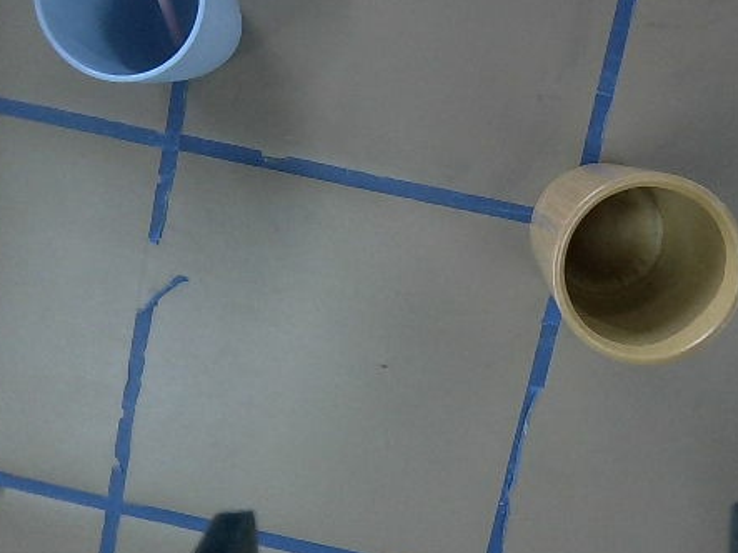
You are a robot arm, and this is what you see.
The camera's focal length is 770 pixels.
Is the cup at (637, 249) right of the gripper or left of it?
The answer is right.
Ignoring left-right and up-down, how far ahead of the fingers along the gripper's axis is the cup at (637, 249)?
About 0.284 meters.
